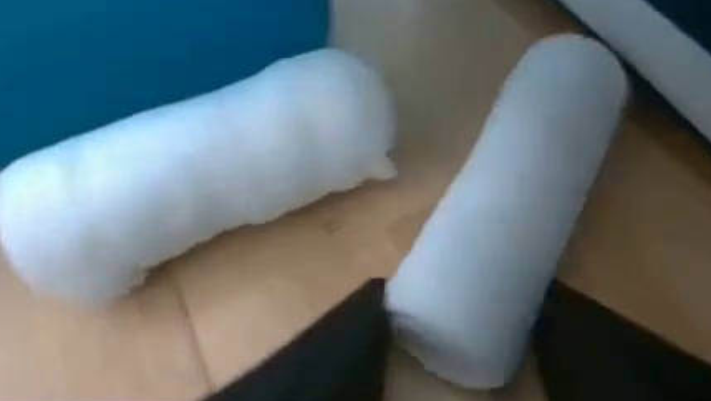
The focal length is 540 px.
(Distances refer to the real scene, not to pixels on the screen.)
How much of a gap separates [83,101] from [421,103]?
8.2 centimetres

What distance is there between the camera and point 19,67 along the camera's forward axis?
0.126 m

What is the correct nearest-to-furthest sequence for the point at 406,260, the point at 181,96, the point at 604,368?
the point at 604,368, the point at 406,260, the point at 181,96

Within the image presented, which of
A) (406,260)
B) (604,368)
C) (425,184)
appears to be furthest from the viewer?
(425,184)

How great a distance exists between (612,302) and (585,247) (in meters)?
0.012

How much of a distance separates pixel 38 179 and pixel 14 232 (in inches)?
0.42

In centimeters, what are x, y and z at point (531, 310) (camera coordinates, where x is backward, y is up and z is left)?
(-9.2, -2.0, -3.1)

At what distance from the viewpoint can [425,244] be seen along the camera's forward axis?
9.8 cm

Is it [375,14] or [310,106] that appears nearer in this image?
[310,106]

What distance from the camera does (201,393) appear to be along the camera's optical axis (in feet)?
0.357

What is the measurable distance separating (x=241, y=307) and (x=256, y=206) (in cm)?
2.2

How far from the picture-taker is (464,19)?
150 mm

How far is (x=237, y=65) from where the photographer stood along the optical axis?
0.145 metres

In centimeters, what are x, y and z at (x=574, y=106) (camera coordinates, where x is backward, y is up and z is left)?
(-10.4, 1.9, -4.4)

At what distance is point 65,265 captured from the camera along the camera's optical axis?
10.9cm

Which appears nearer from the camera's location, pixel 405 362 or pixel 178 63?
pixel 405 362

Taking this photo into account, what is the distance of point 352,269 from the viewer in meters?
0.117

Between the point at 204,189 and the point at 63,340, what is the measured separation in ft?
0.147

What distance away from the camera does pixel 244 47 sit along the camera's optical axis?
0.142 m

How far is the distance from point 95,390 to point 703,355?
120mm

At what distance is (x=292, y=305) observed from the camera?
0.115 meters

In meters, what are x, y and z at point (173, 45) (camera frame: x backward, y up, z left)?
(-0.134, 0.037, 0.043)

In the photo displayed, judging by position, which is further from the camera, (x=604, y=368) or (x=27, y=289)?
(x=27, y=289)
